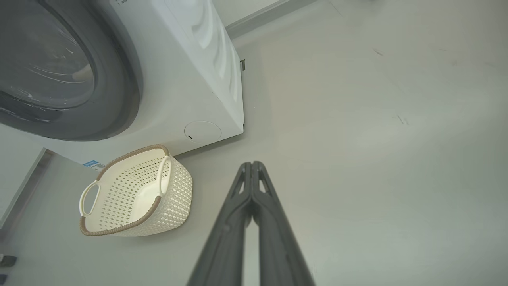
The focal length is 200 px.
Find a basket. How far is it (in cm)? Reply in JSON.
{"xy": [141, 203], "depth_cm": 65.4}
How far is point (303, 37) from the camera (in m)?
0.79
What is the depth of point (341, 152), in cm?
48.3
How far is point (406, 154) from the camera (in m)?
0.42
